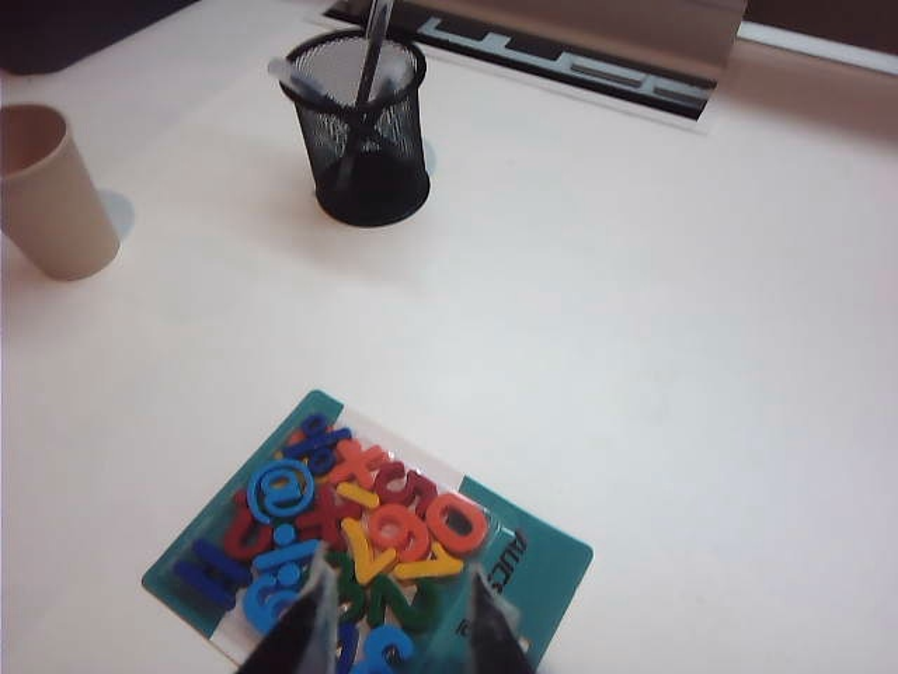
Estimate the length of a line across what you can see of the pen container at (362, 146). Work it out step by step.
Actual size ≈ 12.5 cm
Edge pixels: (352, 31), (358, 224)
Size in the image = √((358 − 352)² + (224 − 31)²) = 193 px
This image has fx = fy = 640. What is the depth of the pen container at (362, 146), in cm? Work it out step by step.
Depth = focal length × actual size ÷ size in the image = 640 × 12.5 ÷ 193 = 41.5 cm
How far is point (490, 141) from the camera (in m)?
0.505
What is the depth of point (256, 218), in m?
0.457
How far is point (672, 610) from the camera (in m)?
0.293
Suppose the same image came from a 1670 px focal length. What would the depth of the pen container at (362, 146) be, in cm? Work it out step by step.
Depth = focal length × actual size ÷ size in the image = 1670 × 12.5 ÷ 193 = 108.2 cm
